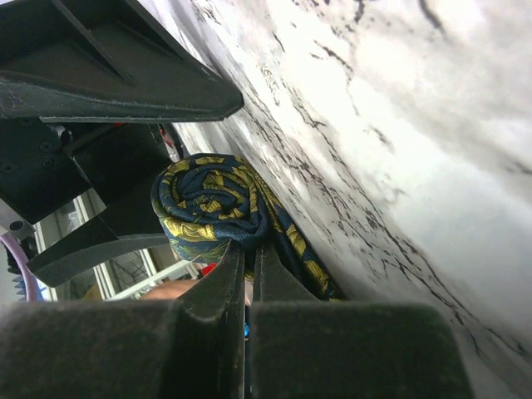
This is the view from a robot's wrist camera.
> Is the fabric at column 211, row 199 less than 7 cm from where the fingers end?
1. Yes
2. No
1.
